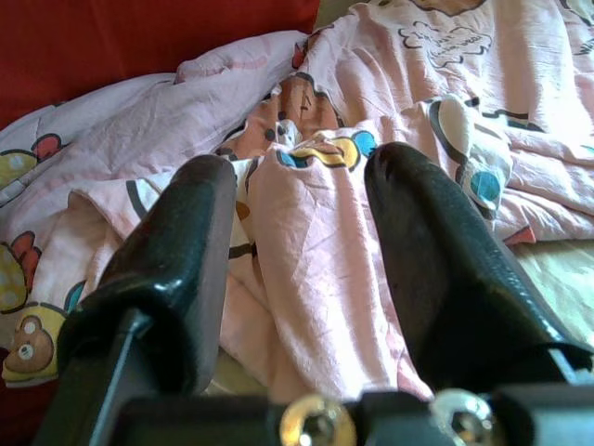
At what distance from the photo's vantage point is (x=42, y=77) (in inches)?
16.30

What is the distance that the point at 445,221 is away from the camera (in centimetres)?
6.5

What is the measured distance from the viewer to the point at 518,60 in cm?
56.8

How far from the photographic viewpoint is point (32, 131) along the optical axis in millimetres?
422

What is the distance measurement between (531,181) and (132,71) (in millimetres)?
504

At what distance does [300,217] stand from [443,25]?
53.6 centimetres

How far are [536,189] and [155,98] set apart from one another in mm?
442

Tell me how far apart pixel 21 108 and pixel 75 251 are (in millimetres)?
204

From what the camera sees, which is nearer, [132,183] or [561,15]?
[132,183]

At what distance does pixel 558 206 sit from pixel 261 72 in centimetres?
39.9

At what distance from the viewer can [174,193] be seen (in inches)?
2.86

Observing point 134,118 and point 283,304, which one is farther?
point 134,118

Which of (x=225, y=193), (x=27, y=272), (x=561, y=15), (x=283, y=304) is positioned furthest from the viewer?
(x=561, y=15)

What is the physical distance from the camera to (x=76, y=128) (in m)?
0.438

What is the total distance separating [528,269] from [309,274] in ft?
0.828

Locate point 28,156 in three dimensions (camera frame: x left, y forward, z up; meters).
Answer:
(0.295, 0.416, 0.069)

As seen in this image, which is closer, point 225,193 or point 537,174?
point 225,193

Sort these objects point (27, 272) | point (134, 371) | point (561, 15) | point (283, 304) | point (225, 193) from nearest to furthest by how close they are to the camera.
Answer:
point (134, 371) < point (225, 193) < point (283, 304) < point (27, 272) < point (561, 15)

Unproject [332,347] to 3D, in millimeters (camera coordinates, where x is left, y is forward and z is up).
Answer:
(-31, 289, -100)

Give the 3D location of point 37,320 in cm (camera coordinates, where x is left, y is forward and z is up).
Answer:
(22.4, 32.7, -9.0)

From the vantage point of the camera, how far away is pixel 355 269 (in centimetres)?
31.7

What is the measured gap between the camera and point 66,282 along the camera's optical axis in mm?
338

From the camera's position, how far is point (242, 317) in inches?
12.92
